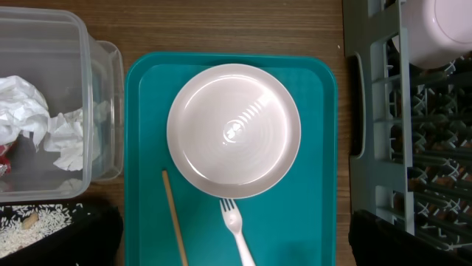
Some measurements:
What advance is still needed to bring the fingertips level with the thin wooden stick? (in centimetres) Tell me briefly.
Around 21.1 centimetres forward.
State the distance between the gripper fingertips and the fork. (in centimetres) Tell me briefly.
About 26.7 centimetres straight-line.
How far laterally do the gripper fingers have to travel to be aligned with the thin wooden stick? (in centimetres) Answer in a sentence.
That's 10.2 centimetres to the left.
